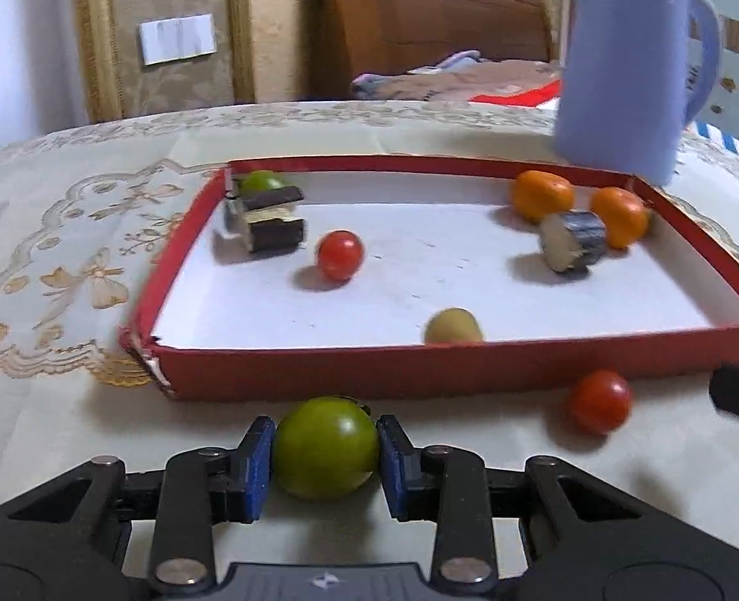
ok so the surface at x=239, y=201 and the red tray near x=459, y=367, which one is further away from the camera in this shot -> surface at x=239, y=201
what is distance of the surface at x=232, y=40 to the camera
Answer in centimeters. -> 96
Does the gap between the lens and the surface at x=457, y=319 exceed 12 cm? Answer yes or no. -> Yes
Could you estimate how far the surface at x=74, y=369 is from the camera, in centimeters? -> 19
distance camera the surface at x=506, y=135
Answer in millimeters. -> 530
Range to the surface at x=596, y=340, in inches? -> 7
